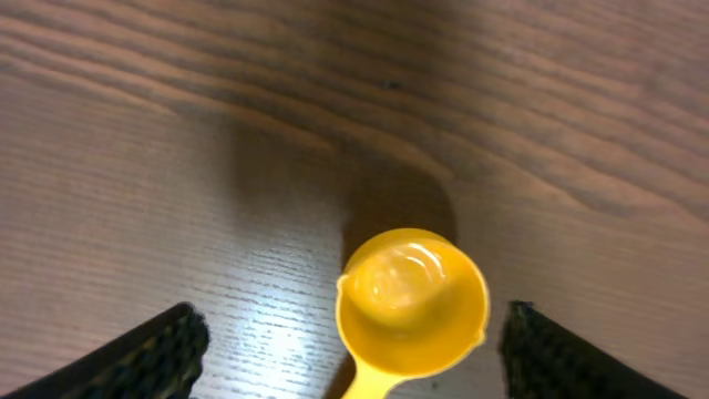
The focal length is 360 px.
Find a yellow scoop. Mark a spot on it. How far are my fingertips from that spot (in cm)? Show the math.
Where the fingertips would meet: at (353, 327), depth ≈ 9.5 cm
Yellow scoop: at (412, 310), depth ≈ 17.9 cm
Forward = object depth - fingertip depth = 17.9 - 9.5 = 8.4 cm
Right of the fingertips ≈ 2.9 cm
Down from the fingertips ≈ 2.2 cm
Straight-line distance = √(forward² + right² + down²) = √(8.4² + 2.9² + 2.2²) = 9.2 cm
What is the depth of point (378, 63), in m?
0.172
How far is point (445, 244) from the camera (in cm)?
14.8
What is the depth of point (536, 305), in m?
0.189
